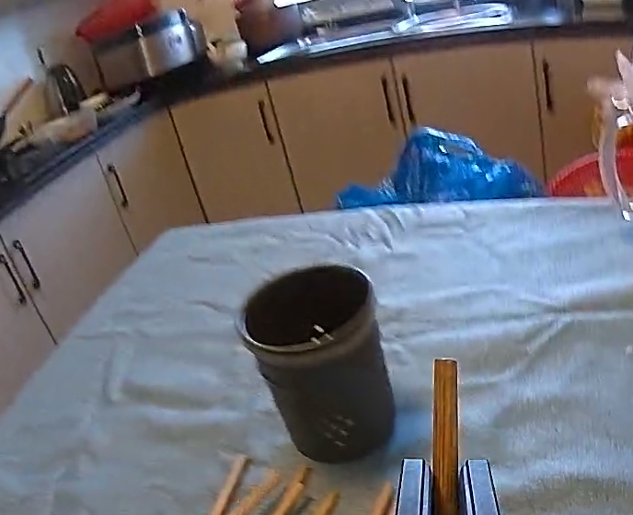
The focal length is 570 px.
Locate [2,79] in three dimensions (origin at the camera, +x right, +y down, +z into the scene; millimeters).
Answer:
(-1112, -631, 1678)

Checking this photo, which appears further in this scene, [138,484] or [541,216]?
[541,216]

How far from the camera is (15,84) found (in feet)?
5.677

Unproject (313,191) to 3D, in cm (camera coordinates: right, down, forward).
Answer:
(-1.3, -19.9, 170.5)

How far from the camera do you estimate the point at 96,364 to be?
0.528 metres

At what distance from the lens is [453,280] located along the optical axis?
1.601 feet

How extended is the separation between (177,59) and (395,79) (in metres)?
0.720

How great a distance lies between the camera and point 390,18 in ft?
5.923

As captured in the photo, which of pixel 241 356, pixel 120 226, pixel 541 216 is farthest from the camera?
pixel 120 226

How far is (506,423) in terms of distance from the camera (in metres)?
0.331

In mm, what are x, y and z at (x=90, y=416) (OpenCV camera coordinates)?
(-203, 130, 455)

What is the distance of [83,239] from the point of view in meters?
1.374

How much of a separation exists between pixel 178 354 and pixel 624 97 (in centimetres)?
103.8

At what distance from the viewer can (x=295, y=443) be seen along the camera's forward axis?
35.6 cm

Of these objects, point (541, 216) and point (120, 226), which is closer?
point (541, 216)

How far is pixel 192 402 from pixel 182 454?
0.057 m

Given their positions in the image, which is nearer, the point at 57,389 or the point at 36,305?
the point at 57,389

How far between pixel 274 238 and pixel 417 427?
35.3 centimetres

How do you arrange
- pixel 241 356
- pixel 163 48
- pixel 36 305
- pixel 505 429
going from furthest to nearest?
pixel 163 48 → pixel 36 305 → pixel 241 356 → pixel 505 429

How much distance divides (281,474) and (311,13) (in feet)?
6.470

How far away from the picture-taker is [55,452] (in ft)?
1.397

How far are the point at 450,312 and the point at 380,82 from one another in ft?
3.766

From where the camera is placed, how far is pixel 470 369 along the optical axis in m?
0.384
